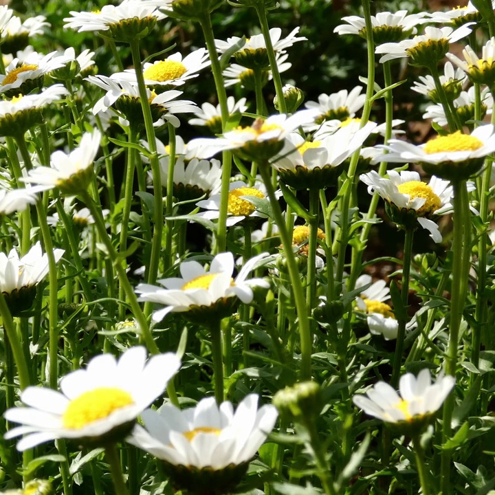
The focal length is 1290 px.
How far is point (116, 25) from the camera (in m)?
0.420
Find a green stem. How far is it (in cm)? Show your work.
Location: (291, 273)
Edges: (267, 163), (311, 377)
Apparent size = √((311 - 267)² + (377 - 163)²) = 218 px
Physical size ≈ 5.5 cm
Distance = focal length × physical size / apparent size = 1290 × 5.5 / 218 = 32.5 cm
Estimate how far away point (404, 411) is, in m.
0.310
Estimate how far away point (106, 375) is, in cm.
31.3
